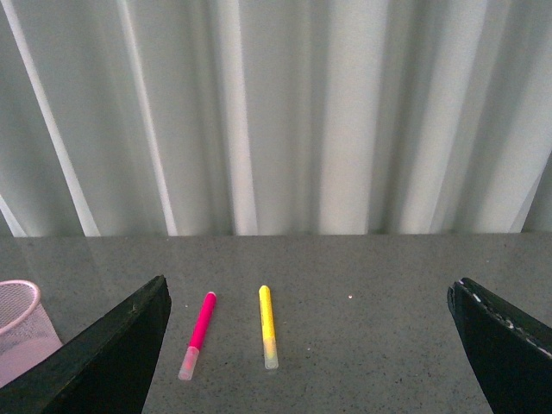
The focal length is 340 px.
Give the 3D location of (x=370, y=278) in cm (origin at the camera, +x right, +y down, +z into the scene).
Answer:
(14.7, 10.5, 53.8)

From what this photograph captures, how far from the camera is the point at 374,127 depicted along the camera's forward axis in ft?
1.77

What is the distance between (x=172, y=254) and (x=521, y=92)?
2.068 feet

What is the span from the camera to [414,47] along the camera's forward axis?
0.53 m

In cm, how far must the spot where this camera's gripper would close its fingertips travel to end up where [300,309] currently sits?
40.0

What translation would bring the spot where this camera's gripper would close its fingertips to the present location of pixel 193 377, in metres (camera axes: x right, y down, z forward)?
(-0.103, 0.168, 0.292)

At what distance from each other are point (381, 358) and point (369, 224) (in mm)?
299

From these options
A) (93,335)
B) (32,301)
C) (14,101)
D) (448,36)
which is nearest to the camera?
(93,335)

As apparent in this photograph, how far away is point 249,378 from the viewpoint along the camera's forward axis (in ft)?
1.28

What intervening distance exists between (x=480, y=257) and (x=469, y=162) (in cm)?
17.8

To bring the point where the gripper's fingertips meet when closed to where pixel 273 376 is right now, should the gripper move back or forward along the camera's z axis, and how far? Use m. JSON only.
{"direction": "forward", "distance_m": 0.292}

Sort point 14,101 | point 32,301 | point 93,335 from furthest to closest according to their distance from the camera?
point 14,101
point 32,301
point 93,335

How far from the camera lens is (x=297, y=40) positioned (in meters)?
0.51

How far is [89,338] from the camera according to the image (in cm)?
7.2

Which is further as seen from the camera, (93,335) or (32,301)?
(32,301)

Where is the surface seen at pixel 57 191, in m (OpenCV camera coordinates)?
(-0.420, -0.039, 0.653)

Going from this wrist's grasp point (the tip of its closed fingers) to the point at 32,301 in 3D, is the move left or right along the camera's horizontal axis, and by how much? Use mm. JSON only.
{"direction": "left", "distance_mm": 266}

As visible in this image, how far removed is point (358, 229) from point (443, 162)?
189 millimetres

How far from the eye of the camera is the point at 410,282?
20.81 inches

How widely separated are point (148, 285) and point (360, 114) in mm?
495

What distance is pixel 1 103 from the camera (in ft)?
1.80

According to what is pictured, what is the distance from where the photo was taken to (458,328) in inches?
3.75

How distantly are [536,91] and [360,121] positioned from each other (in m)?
0.27

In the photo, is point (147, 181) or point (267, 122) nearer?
point (267, 122)

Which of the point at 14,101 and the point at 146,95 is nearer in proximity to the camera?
the point at 146,95

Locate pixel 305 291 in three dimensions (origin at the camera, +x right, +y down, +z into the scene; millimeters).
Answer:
(43, 120, 512)

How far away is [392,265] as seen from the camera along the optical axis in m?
0.57
